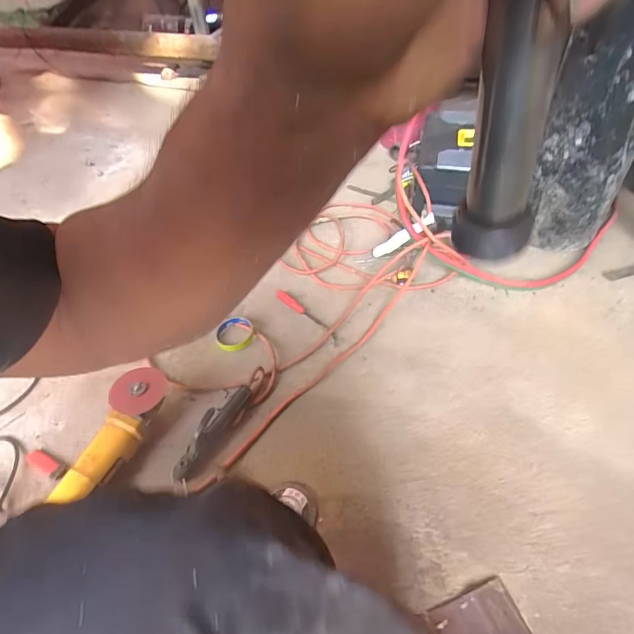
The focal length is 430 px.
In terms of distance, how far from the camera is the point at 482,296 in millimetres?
1029

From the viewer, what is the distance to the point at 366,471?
71.2cm

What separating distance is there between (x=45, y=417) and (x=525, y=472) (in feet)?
2.855

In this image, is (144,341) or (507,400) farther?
(507,400)

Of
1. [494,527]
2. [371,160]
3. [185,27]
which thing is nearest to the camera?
[494,527]

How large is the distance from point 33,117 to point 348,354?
1858mm

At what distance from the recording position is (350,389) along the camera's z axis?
83.0 cm

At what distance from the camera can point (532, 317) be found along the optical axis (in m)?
0.984

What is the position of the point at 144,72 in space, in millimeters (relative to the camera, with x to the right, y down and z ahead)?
(-878, -1247, 2166)

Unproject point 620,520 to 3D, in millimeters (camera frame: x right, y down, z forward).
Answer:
(459, 308, 644)

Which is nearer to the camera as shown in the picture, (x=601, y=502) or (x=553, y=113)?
(x=601, y=502)

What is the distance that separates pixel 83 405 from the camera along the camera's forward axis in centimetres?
83.0

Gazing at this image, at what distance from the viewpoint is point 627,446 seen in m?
0.729

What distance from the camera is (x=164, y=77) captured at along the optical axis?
2196 mm

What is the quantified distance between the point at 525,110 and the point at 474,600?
2.104 feet

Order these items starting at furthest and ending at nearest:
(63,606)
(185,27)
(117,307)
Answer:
(185,27)
(117,307)
(63,606)

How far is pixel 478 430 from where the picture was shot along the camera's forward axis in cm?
76.6

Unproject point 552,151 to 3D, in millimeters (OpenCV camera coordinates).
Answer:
(563, -395, 1017)

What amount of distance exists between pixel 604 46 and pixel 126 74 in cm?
218.6

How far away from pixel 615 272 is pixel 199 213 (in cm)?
122.2

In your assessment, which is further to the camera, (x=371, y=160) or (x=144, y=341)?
(x=371, y=160)

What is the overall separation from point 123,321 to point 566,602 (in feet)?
2.216

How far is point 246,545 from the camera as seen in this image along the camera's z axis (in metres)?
0.192
